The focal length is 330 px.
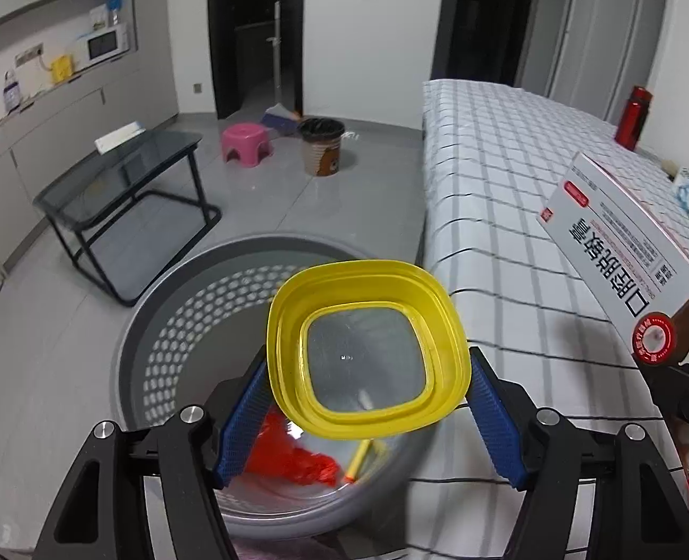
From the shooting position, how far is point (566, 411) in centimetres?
16.8

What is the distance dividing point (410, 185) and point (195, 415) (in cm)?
181.8

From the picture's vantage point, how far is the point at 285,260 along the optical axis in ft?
1.08

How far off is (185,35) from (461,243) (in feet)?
9.69

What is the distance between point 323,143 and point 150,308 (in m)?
1.55

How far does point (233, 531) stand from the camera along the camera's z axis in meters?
0.14

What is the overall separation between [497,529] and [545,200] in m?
0.36

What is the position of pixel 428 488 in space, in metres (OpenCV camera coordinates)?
(0.048, 0.129, 0.166)

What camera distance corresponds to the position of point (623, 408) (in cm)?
16.1

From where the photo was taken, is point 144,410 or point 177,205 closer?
point 144,410

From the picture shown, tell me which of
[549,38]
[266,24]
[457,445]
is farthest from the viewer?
[266,24]

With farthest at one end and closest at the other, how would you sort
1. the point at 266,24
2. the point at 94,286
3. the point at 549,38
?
the point at 266,24, the point at 549,38, the point at 94,286

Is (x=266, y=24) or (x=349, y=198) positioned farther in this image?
(x=266, y=24)

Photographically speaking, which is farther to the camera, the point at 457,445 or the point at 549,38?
the point at 549,38

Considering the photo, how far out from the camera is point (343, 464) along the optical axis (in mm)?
393

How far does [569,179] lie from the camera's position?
0.15 meters

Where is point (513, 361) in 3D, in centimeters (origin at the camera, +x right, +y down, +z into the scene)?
(11.5, 5.7, 19.7)

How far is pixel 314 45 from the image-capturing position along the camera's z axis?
1851 millimetres

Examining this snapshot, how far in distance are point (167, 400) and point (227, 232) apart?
1.28 meters

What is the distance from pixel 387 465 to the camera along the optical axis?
6.79 inches

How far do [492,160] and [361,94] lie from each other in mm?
2058

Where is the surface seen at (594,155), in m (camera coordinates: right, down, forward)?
(0.507, -0.252, 0.480)

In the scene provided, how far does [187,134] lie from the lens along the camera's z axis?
1225mm
